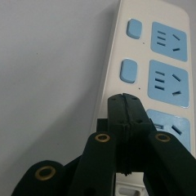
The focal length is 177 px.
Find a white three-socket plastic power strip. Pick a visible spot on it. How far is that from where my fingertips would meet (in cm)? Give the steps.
Where the fingertips would meet: pixel (121, 108), depth: about 11.2 cm
White three-socket plastic power strip: pixel (153, 73), depth: about 13.3 cm
Forward = object depth - fingertip depth = 13.3 - 11.2 = 2.1 cm
Right of the fingertips: about 2.6 cm
Down from the fingertips: about -2.5 cm
Total distance = sqrt(forward^2 + right^2 + down^2) = sqrt(2.1^2 + 2.6^2 + (-2.5)^2) = 4.2 cm
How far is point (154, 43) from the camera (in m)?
0.145
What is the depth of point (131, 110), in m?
0.086
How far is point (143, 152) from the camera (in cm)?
7.6
